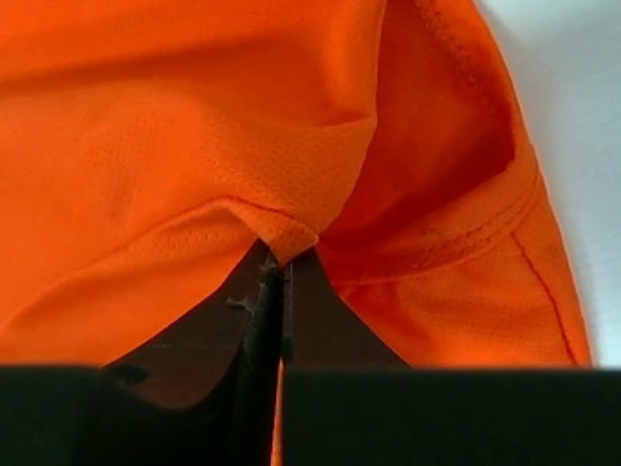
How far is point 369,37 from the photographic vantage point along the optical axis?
0.538ft

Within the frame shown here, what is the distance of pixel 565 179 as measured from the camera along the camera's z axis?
178mm

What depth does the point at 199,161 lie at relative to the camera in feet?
0.550

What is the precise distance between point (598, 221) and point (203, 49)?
0.110 metres

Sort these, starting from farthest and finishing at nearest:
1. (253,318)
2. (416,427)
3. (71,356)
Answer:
(71,356), (253,318), (416,427)

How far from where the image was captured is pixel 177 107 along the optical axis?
173mm

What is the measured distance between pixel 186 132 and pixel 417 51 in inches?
2.34

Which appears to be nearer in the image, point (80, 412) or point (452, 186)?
point (80, 412)

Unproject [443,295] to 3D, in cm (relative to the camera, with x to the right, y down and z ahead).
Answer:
(3.3, 1.5, 18.0)

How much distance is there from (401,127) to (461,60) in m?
0.021

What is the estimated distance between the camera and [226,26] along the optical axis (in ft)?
0.576

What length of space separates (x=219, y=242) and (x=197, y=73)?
0.044 meters

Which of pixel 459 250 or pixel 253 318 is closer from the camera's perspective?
pixel 253 318

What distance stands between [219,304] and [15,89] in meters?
0.132

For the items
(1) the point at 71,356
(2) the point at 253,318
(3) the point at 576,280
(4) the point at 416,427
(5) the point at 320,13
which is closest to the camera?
(4) the point at 416,427

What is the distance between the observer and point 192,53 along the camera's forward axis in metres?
0.180

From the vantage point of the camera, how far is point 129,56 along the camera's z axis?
0.186m

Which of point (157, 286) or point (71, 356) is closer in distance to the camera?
point (157, 286)

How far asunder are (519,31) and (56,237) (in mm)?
142

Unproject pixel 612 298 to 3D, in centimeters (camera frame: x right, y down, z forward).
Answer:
(7.9, 1.7, 18.6)

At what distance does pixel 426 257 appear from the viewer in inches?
6.96

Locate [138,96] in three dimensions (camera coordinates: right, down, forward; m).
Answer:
(-0.045, -0.036, 0.183)

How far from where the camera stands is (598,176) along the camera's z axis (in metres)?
0.175
